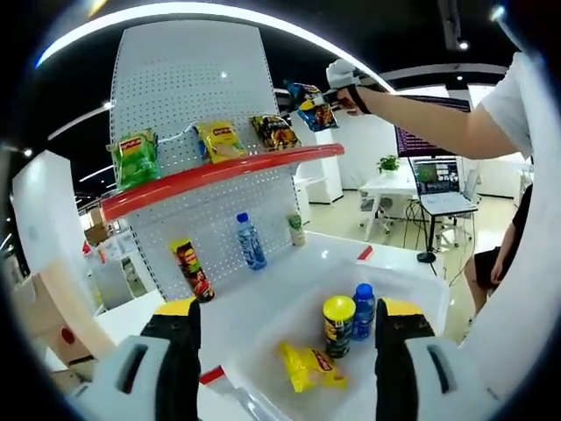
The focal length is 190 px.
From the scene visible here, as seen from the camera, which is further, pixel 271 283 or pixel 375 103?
pixel 271 283

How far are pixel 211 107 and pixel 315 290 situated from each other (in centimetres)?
69.7

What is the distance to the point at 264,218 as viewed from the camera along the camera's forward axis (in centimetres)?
76.2

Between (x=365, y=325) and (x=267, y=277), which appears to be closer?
(x=365, y=325)

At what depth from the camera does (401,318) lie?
71mm

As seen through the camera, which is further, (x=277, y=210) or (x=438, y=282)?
(x=277, y=210)

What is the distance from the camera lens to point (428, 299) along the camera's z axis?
295 mm

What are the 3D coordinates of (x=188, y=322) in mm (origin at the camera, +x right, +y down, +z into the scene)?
(-50, 56, 72)

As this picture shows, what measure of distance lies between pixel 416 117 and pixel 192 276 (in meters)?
0.69

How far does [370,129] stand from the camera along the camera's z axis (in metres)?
4.12

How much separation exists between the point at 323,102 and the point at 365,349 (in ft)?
2.26

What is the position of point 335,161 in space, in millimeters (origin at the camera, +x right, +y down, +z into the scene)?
(1264, -1339, 4597)

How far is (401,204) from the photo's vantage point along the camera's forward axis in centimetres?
257.9

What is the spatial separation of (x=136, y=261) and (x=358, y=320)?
2.44 meters

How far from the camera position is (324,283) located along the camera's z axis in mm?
421

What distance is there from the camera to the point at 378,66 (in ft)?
7.99

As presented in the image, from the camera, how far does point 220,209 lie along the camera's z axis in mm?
640

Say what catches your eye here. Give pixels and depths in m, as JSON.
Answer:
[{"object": "yellow chip bag", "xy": [308, 367], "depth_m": 0.267}, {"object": "small bottle", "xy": [298, 229], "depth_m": 0.752}, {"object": "red can", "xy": [191, 268], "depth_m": 0.466}, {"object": "dark bag", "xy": [274, 132], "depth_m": 0.600}, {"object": "white shopping basket", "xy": [421, 281], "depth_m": 0.319}, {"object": "yellow-lidded can", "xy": [338, 325], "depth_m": 0.325}]
